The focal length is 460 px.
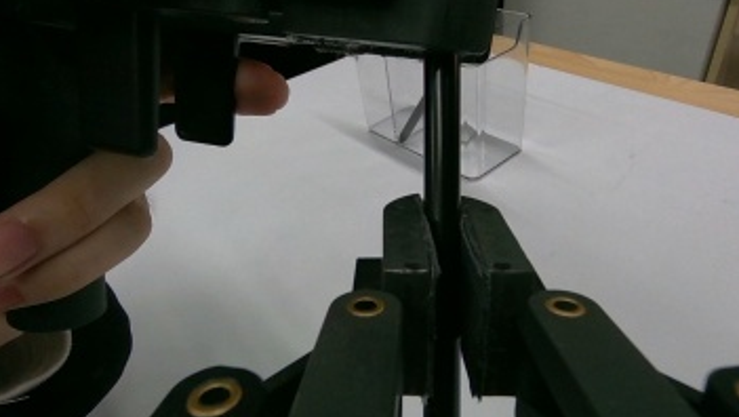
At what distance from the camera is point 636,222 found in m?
0.267

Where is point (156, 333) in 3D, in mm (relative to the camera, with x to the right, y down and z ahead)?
(-116, 69, 257)

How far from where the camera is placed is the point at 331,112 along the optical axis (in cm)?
44.3

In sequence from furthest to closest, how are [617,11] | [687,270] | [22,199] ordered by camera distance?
[617,11], [687,270], [22,199]

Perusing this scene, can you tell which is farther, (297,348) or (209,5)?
(297,348)

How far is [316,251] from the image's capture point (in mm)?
291

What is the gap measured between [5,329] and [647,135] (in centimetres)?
38.6

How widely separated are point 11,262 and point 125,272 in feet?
0.640

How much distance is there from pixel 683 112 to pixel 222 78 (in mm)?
371

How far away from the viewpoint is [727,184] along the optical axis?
0.281m

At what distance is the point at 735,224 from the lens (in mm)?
254

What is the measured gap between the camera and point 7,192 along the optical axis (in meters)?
0.132

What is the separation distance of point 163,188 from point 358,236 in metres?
0.181

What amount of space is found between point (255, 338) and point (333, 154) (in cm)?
17.9

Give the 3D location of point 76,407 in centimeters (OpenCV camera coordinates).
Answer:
(-11.7, 8.0, 18.9)

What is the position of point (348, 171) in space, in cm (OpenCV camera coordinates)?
(-1.6, -2.9, 35.9)

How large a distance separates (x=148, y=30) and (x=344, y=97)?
369 millimetres

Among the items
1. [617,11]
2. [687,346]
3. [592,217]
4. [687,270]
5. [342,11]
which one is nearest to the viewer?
[342,11]

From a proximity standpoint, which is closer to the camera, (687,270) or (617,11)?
(687,270)

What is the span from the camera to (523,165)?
0.330 metres

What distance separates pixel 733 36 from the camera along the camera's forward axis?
1.169 metres

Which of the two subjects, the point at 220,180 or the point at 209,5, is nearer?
the point at 209,5

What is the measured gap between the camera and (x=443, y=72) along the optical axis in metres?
0.082
